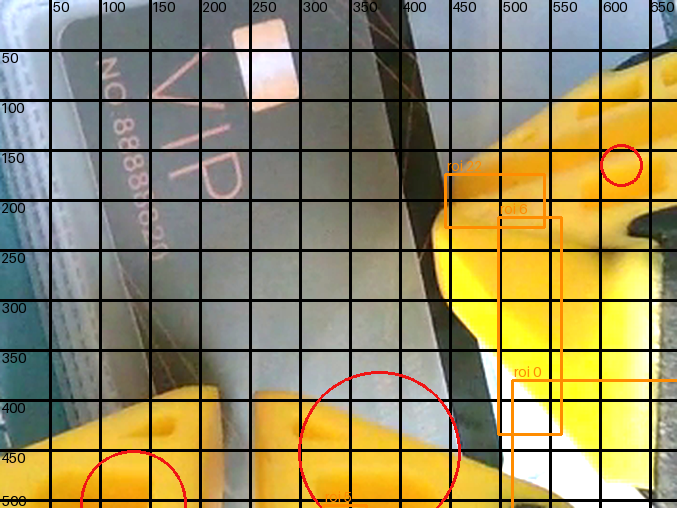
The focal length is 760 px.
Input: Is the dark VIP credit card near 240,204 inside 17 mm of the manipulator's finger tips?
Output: No
